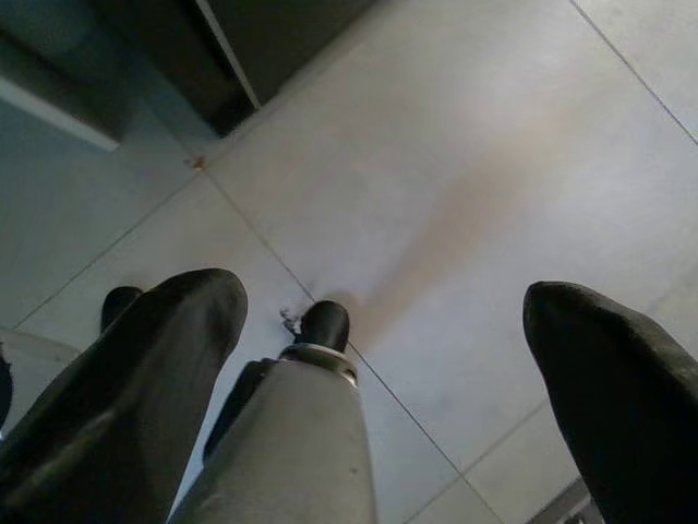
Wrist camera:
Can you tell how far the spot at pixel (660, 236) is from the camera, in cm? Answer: 63.7 centimeters
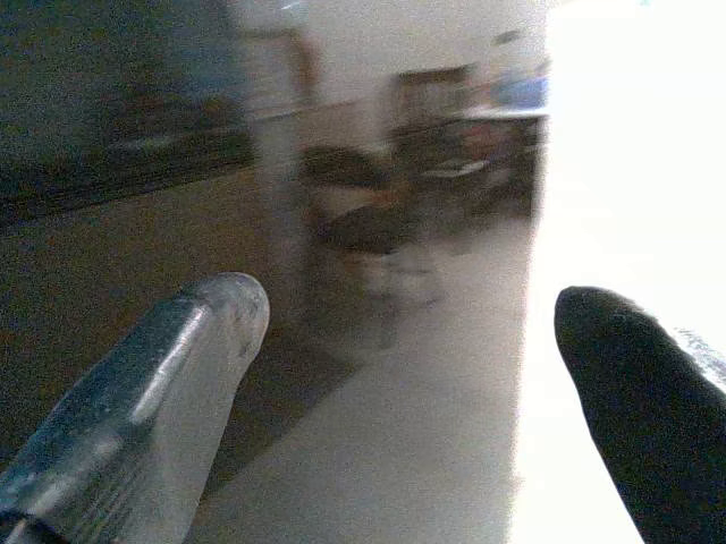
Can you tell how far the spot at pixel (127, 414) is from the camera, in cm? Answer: 5.7 centimeters
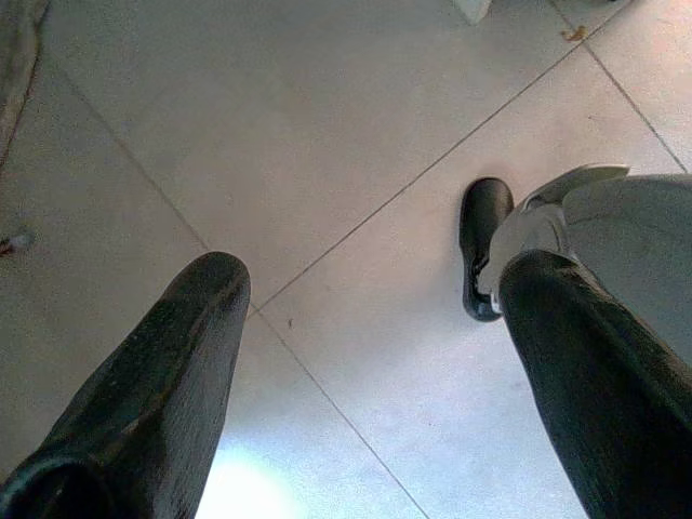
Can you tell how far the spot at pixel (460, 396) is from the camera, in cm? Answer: 63.7 centimeters
